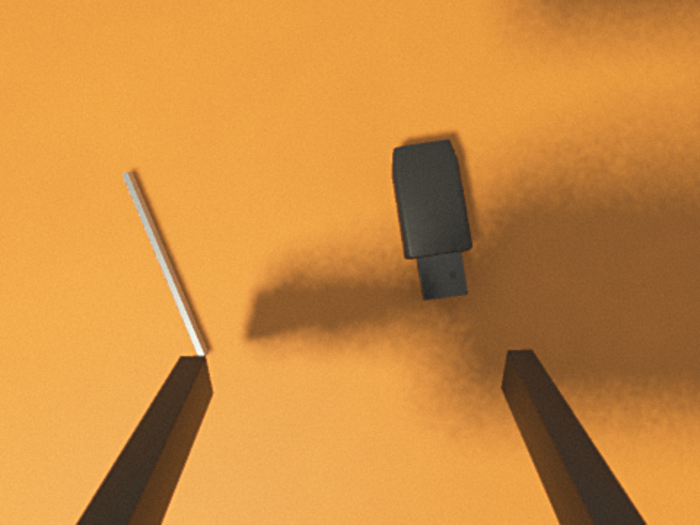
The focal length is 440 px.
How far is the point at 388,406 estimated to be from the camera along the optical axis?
123 mm

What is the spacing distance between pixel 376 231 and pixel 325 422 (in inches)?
2.18

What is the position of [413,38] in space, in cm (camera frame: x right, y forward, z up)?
(1.9, 13.1, 6.6)

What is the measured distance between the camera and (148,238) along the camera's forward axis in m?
0.131

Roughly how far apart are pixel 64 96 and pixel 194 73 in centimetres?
4.0

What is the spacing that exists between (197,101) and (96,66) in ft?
0.108

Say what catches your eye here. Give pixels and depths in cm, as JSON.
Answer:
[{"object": "plug", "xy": [432, 215], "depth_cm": 11.9}]

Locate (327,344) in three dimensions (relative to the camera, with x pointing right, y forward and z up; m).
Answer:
(-0.006, 0.125, -0.023)

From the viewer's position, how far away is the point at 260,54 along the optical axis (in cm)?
13.4

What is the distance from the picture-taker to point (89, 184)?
0.133m

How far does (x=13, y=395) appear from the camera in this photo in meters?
0.129

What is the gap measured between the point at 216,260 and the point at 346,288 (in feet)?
0.126

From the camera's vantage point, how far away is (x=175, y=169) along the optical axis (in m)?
0.132

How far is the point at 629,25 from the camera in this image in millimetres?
128

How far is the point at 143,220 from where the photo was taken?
0.128m
